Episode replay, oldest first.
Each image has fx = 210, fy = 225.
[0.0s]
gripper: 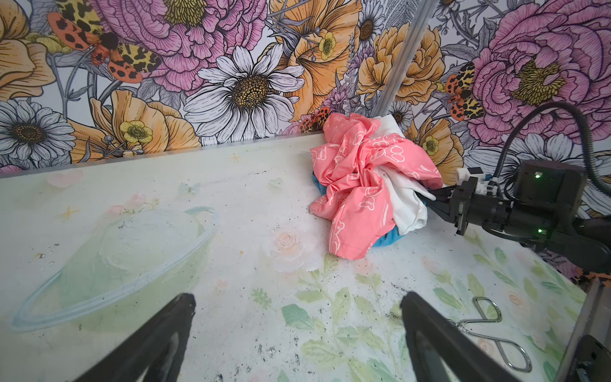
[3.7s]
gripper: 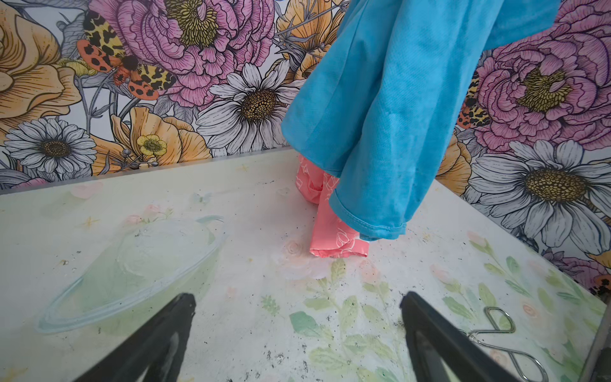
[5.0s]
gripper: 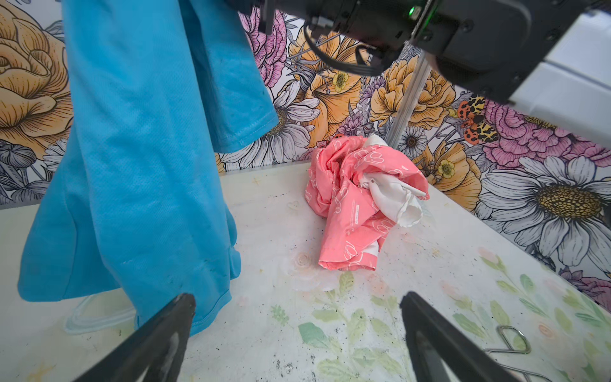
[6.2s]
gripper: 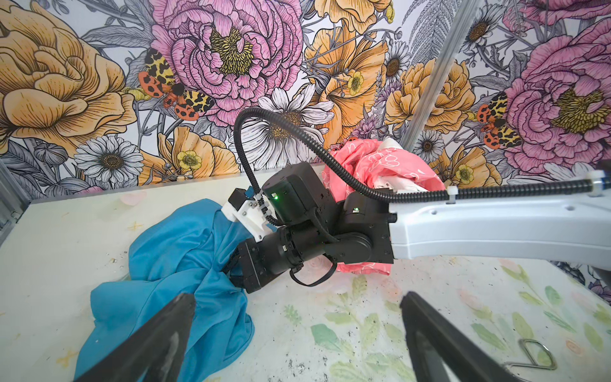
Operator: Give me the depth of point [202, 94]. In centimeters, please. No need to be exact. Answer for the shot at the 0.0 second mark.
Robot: About 52 centimeters.
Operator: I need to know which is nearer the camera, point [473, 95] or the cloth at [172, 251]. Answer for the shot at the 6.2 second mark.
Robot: The cloth at [172, 251].
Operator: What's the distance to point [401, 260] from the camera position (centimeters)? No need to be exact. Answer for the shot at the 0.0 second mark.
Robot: That's 44 centimeters.
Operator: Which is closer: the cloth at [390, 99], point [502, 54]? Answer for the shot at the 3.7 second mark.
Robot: Looks like the cloth at [390, 99].
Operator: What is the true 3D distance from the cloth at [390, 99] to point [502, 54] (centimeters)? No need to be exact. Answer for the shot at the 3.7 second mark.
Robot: Roughly 66 centimeters.
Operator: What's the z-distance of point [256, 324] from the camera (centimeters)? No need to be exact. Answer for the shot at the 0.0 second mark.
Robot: The depth is 31 centimeters.
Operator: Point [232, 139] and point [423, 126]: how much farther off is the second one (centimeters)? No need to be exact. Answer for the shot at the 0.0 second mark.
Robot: About 14 centimeters.
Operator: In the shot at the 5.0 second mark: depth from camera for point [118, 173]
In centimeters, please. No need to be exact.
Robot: 16 centimeters or so.
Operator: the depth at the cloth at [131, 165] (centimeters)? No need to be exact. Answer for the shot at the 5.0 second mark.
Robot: Looks like 16 centimeters.
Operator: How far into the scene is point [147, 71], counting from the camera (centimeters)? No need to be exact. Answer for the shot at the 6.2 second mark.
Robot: 45 centimeters or so.
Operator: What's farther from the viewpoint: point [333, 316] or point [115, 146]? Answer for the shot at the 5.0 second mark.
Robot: Point [333, 316], it's more distant.
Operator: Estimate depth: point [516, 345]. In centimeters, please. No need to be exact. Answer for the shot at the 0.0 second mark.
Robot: Point [516, 345] sits about 37 centimeters away.
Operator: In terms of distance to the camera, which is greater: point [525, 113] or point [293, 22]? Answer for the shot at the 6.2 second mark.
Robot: Point [525, 113], it's more distant.
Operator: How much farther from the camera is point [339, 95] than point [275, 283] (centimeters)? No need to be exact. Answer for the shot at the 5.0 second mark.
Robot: Looks like 30 centimeters.
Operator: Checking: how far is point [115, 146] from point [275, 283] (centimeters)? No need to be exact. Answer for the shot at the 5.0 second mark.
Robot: Straight line: 32 centimeters.
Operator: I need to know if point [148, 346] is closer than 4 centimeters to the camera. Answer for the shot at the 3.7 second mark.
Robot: No.
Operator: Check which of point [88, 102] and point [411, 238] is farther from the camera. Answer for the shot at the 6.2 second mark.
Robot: It's point [88, 102].
